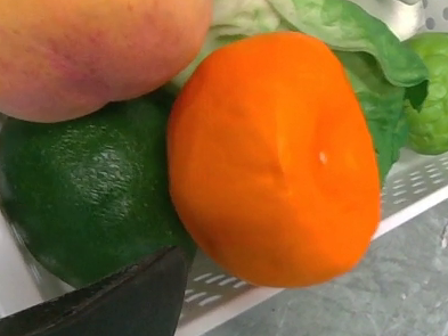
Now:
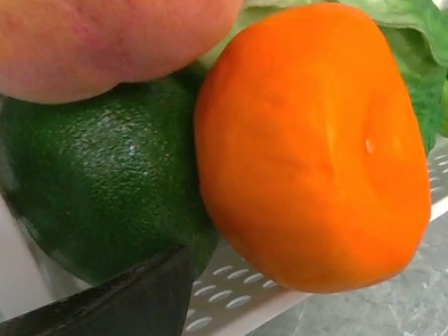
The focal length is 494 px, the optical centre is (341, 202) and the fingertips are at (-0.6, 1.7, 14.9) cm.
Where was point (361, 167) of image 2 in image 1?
[312, 175]
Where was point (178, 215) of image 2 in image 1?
[154, 218]
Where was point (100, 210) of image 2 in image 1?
[85, 215]
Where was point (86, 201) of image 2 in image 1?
[72, 207]
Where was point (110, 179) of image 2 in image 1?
[93, 187]
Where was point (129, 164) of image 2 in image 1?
[111, 173]
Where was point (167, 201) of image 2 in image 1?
[144, 206]
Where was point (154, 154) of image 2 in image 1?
[133, 163]
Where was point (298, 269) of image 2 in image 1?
[258, 266]
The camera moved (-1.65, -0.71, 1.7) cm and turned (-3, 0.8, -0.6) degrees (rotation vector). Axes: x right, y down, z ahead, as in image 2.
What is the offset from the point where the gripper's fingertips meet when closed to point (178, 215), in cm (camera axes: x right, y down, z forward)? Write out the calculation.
Same point in image 1: (154, 218)
Lens distortion: small
With the camera's turn undone = (154, 218) rotated by (3, -0.8, 0.6) degrees = (146, 190)
Parallax in x = 146 − 178 = -32 px
Pixels from centre = 146 − 341 = -195 px
Depth = (focal length × move right − pixels from centre × move ahead) ÷ parallax = (494 × (-1.65) − (-195) × 1.7) ÷ (-32) = (-815.1 − (-331.5)) ÷ (-32) = -483.6 ÷ (-32) = 15.1 cm
Right of the camera = (x − centre x) × depth ÷ focal length = (178 − 341) × 15.1 ÷ 494 = -5.0 cm
Down from the camera = (y − centre y) × depth ÷ focal length = (215 − 202) × 15.1 ÷ 494 = 0.4 cm
From the fingertips = (right, down, depth) − fingertips = (-5.0, 0.4, 15.1) − (-0.6, 1.7, 14.9) = (-4.4, -1.3, 0.2) cm
Between the fingers? maybe
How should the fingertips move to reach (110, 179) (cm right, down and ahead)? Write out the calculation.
Same point in image 1: (93, 187)
Lens distortion: small
With the camera's turn undone = (93, 187) rotated by (3, -0.8, 0.6) degrees = (84, 158)
Parallax in x = 84 − 110 = -26 px
Pixels from centre = 84 − 341 = -257 px
Depth = (focal length × move right − pixels from centre × move ahead) ÷ parallax = (494 × (-1.65) − (-257) × 1.7) ÷ (-26) = (-815.1 − (-436.9)) ÷ (-26) = -378.2 ÷ (-26) = 14.5 cm
Right of the camera = (x − centre x) × depth ÷ focal length = (110 − 341) × 14.5 ÷ 494 = -6.8 cm
Down from the camera = (y − centre y) × depth ÷ focal length = (179 − 202) × 14.5 ÷ 494 = -0.7 cm
From the fingertips = (right, down, depth) − fingertips = (-6.8, -0.7, 14.5) − (-0.6, 1.7, 14.9) = (-6.2, -2.4, -0.4) cm
Between the fingers? no
